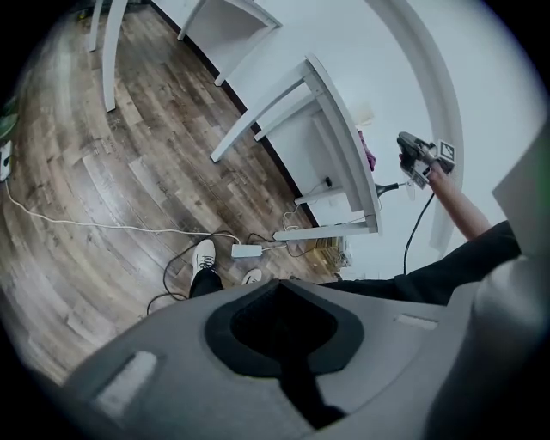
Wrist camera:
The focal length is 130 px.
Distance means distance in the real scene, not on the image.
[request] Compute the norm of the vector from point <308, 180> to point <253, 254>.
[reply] 82.0cm
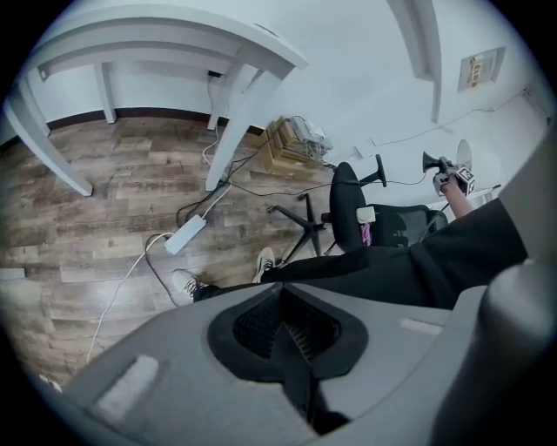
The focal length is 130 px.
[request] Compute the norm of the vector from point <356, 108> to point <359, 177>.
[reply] 91.0cm
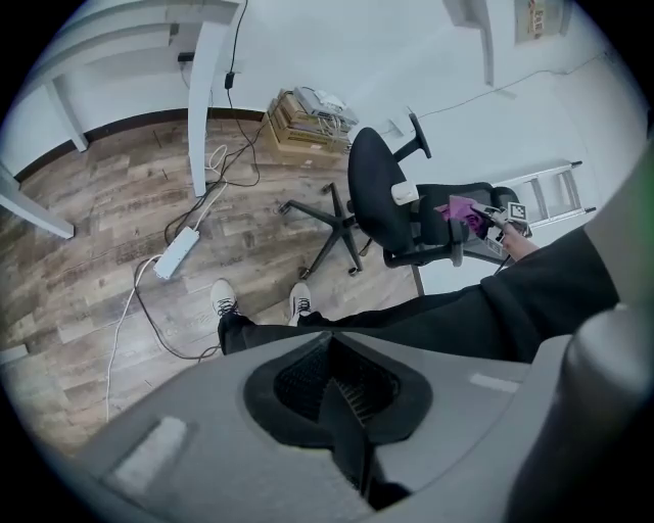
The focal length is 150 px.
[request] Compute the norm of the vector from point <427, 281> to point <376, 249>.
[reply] 84.8cm
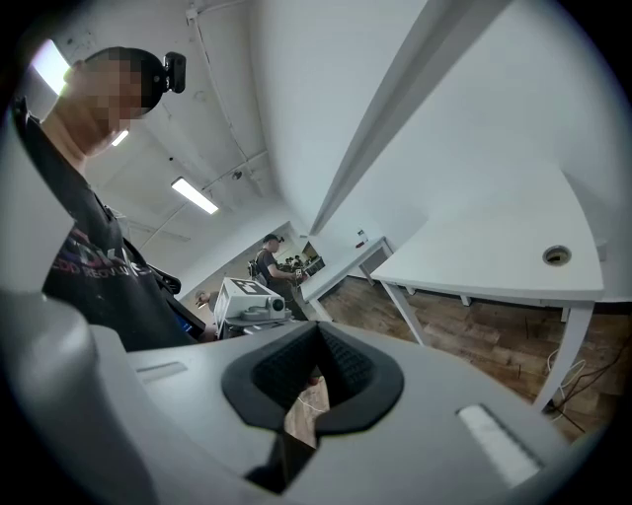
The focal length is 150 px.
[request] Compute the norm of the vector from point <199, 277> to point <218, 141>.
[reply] 333.7cm
